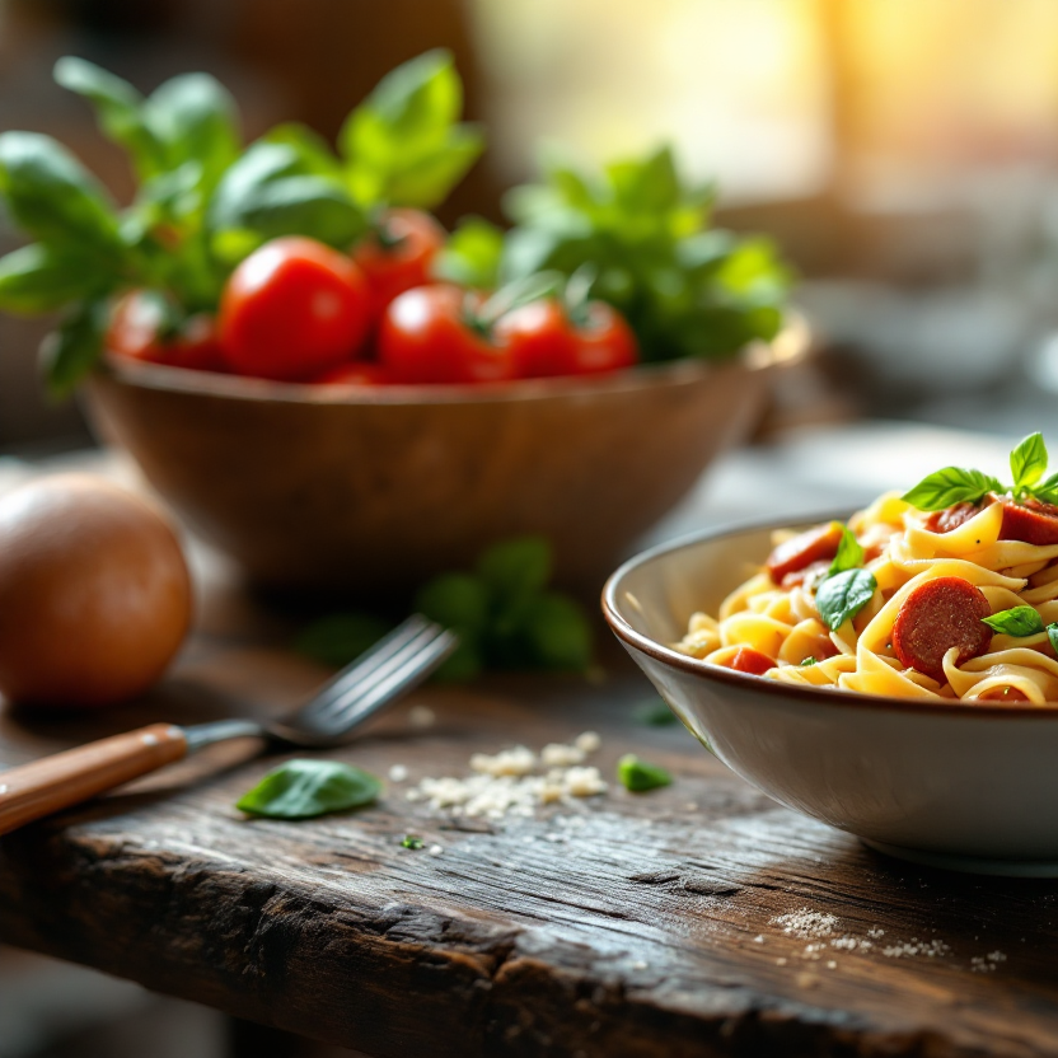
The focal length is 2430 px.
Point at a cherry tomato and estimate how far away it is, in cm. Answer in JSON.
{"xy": [293, 309], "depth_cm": 86.5}
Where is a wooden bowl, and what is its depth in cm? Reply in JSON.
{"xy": [427, 463], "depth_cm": 85.7}
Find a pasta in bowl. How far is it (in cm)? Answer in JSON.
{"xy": [987, 706], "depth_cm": 58.3}
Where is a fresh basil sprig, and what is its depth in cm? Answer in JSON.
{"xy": [1025, 483], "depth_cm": 67.2}
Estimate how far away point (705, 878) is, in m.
0.66
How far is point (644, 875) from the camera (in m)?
0.66
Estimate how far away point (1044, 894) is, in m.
0.64
